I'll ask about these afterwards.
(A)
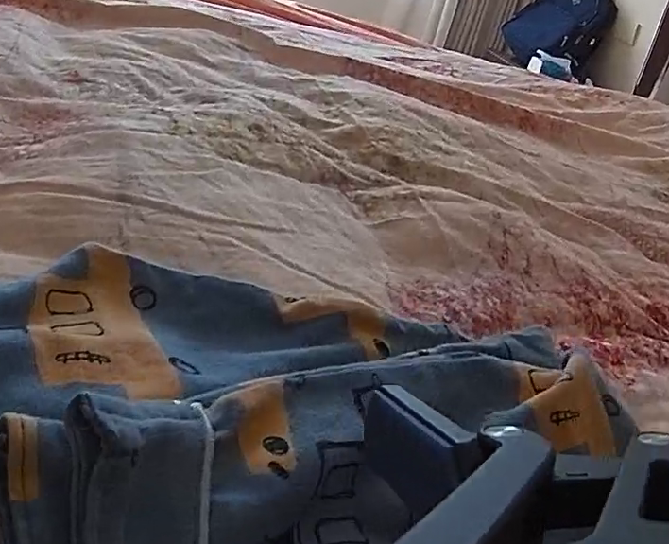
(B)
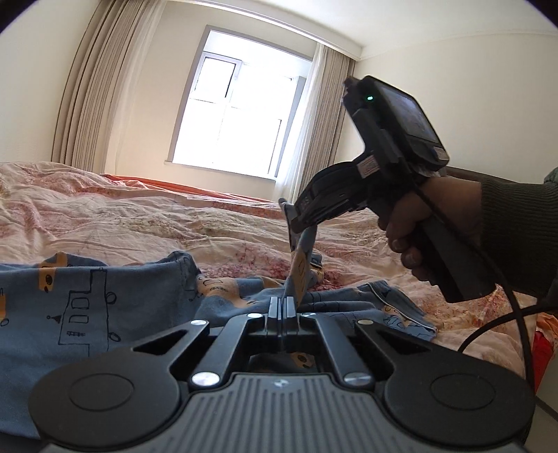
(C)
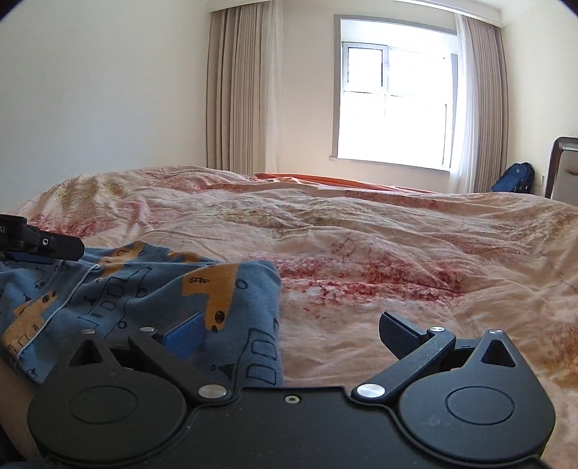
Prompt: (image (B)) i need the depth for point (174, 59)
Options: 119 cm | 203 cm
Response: 203 cm

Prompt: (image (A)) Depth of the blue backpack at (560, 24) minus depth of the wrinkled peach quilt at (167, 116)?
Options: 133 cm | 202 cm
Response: 202 cm

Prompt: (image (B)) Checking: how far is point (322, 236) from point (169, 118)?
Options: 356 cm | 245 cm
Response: 245 cm

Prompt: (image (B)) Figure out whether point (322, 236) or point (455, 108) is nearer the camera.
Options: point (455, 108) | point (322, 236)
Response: point (322, 236)

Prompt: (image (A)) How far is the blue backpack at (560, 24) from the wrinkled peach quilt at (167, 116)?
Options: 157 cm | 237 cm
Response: 237 cm

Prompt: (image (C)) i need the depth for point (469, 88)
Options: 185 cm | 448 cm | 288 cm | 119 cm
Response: 185 cm

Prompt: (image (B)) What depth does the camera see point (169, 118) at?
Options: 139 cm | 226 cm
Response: 226 cm

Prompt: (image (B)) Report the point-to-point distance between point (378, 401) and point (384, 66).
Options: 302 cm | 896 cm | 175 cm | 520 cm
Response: 302 cm

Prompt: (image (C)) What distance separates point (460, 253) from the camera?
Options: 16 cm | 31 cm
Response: 31 cm

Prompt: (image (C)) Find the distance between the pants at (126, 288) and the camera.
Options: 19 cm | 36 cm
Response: 19 cm

